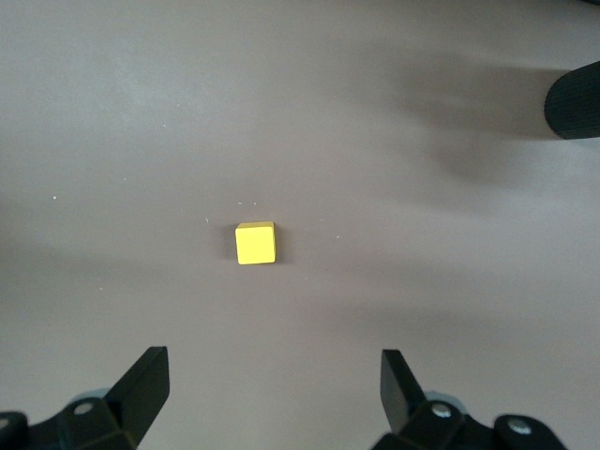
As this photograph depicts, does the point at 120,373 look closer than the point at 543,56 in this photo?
No

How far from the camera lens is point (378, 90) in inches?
19.71

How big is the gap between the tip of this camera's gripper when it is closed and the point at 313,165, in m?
0.383

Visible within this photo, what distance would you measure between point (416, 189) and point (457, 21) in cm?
23.3

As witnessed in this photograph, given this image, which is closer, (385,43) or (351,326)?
(385,43)

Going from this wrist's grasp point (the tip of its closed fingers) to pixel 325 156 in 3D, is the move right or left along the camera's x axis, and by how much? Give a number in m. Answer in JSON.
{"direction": "right", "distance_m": 0.044}

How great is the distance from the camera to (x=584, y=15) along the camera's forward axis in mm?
491

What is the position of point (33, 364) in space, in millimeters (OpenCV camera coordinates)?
(-420, 215, 561)

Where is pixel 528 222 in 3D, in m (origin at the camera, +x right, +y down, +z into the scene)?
(0.338, -0.006, 0.539)

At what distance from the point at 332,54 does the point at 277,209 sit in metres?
0.226

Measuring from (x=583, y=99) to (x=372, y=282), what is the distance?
0.352m

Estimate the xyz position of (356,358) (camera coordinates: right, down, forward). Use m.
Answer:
(0.086, 0.209, 0.571)

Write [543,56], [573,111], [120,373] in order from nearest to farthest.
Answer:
[573,111] → [543,56] → [120,373]

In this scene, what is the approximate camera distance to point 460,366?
578mm

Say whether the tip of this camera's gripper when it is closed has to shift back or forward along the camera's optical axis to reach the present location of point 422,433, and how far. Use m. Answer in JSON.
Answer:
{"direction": "back", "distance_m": 0.069}

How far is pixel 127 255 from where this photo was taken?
0.533m

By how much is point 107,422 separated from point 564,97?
58.4 cm

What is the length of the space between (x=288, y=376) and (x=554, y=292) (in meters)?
0.437

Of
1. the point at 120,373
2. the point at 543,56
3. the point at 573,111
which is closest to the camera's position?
the point at 573,111

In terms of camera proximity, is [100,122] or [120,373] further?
[120,373]

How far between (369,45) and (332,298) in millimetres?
364

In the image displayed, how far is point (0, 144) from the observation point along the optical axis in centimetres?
50.1

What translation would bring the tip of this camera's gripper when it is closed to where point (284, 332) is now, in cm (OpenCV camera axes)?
(-1.7, 10.4, 39.7)

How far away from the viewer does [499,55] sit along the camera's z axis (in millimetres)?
496

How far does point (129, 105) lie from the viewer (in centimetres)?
49.6

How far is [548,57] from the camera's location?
1.636 ft

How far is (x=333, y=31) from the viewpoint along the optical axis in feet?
1.595
